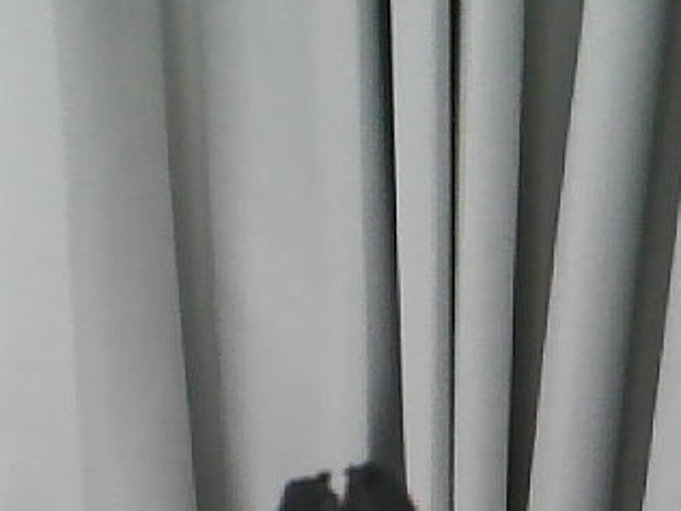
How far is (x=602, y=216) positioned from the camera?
0.538 m

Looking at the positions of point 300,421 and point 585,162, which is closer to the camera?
point 585,162

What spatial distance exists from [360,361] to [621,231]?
152mm

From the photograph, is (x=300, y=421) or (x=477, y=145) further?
(x=300, y=421)

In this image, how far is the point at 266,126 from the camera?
0.568 metres

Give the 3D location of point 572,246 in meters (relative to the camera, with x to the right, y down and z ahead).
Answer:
(0.120, -0.004, 0.544)

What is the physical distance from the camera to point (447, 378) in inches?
21.81

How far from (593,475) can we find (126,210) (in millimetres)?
285

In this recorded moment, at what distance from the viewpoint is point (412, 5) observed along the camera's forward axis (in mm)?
526

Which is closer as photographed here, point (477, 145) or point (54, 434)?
point (477, 145)

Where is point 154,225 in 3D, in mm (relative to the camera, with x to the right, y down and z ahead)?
(-99, -16, 560)

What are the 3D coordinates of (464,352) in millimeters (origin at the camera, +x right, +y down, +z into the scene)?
(65, 51, 548)

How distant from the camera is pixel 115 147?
54.4 centimetres

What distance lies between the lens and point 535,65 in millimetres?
549

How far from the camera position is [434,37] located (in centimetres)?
52.3

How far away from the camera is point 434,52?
0.525 meters

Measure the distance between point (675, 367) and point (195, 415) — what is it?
26.1cm

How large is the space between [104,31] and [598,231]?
27.1cm

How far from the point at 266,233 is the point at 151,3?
13.5 centimetres

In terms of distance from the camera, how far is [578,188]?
53.9 centimetres

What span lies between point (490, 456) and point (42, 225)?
0.265 m
